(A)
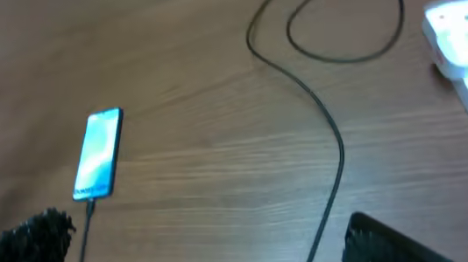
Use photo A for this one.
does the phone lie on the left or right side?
left
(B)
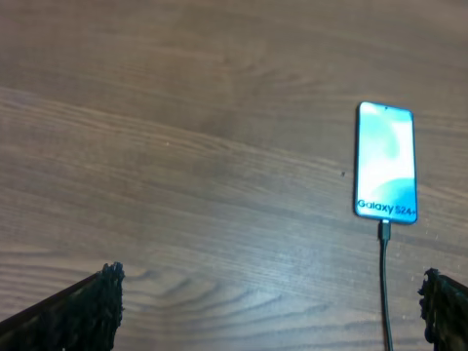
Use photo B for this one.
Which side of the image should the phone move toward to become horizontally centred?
left
